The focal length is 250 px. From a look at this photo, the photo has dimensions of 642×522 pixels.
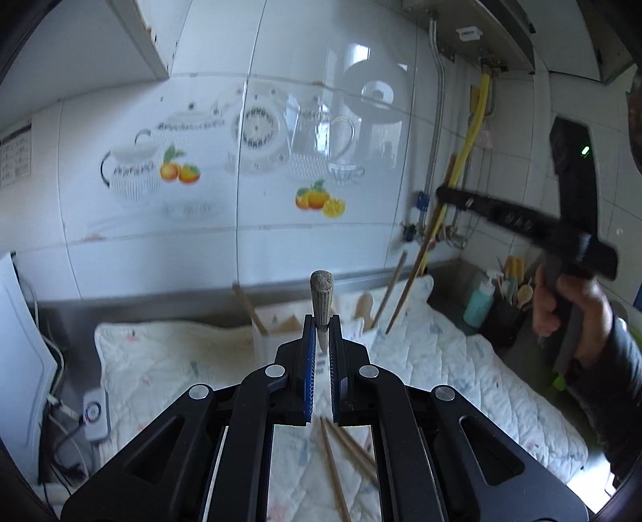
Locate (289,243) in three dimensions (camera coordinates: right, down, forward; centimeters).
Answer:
(-6.1, -3.0, 44.4)

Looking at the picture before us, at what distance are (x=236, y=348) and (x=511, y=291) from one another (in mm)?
686

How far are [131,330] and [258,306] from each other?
0.821ft

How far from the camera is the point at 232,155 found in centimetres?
33.7

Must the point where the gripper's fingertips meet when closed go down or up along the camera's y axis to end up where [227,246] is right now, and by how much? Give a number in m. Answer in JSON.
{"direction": "up", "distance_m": 0.056}

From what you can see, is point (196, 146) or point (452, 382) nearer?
point (196, 146)

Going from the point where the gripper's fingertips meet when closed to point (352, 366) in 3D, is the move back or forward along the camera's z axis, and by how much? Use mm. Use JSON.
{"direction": "back", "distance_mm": 49}

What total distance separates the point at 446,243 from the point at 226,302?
1.782ft

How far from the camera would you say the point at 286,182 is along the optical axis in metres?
0.39

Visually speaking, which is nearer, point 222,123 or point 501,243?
point 222,123

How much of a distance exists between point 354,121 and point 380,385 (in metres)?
0.44

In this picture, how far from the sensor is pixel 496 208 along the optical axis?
0.15 meters

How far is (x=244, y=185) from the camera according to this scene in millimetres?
367

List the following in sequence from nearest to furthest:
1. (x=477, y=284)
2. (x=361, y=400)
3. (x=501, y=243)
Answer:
(x=361, y=400) → (x=501, y=243) → (x=477, y=284)

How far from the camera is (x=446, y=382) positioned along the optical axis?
39.2 cm

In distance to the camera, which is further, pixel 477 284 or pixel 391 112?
pixel 477 284

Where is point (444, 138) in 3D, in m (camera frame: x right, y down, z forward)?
(0.296, -0.294, 0.499)

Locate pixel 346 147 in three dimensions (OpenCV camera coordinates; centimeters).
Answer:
(4.1, -20.0, 41.2)

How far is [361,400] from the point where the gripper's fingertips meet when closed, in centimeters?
6.6

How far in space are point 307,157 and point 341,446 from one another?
453 millimetres

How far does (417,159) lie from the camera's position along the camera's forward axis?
49.0 centimetres

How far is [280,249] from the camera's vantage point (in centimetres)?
44.1

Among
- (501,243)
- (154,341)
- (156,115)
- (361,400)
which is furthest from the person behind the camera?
(501,243)

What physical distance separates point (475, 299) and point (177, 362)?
71.3 centimetres

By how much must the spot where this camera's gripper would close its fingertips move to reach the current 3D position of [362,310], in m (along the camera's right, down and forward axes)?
(0.066, 0.050, 0.276)

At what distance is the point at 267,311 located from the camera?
1.102ft

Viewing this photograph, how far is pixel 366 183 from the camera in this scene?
46.2 centimetres
